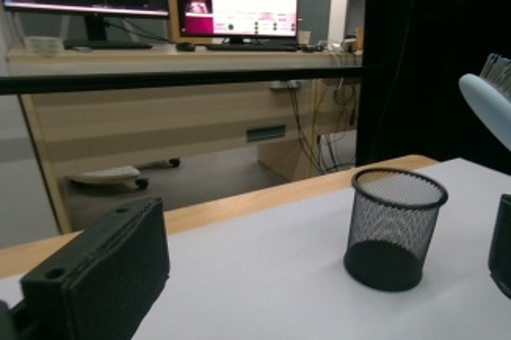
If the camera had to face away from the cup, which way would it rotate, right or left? left
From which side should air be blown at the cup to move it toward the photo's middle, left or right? right
